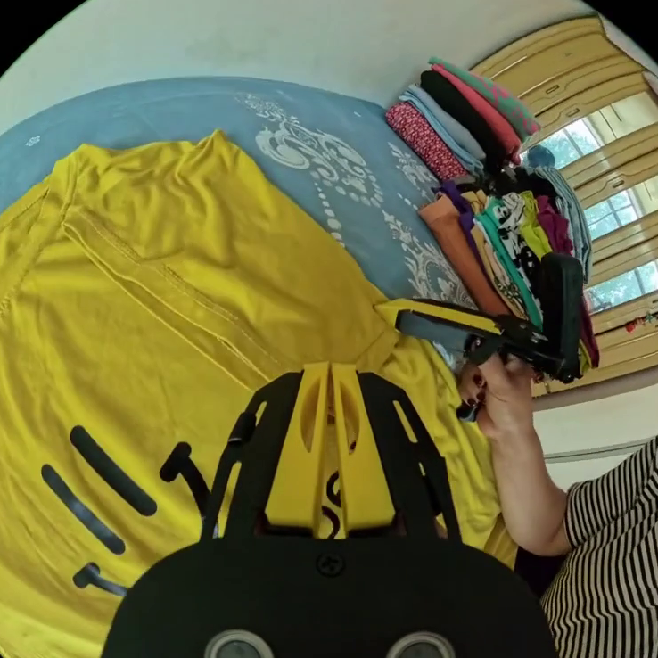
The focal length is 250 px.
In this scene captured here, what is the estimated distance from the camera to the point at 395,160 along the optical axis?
70.4cm

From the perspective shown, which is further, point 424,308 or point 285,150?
point 285,150

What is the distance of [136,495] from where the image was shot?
0.430 feet

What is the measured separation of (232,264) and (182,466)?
201 mm

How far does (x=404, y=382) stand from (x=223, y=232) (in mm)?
285

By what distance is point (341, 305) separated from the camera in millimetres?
306

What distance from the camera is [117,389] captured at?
15.7 centimetres

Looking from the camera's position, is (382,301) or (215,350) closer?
(215,350)

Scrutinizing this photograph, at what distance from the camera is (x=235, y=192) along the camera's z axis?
11.54 inches

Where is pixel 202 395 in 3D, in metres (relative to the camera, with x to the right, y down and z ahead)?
(-0.109, 0.054, 0.194)

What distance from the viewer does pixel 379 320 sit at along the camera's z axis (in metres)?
0.326

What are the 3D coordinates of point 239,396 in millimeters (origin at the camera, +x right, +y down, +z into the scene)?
(-80, 58, 210)

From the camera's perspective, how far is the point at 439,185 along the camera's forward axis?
0.860 metres

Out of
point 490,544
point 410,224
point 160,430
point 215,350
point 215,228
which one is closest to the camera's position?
point 160,430

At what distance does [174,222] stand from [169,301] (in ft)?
0.321

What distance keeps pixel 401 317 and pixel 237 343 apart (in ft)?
0.614

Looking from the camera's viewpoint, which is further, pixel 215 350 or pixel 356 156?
pixel 356 156

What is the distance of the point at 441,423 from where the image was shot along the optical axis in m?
0.325

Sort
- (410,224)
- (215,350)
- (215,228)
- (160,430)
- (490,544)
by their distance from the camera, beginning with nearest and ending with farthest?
(160,430) < (215,350) < (215,228) < (490,544) < (410,224)

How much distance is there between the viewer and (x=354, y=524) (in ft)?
0.175

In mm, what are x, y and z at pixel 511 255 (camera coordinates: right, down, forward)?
(410, -185, 478)

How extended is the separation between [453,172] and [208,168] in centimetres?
93.1
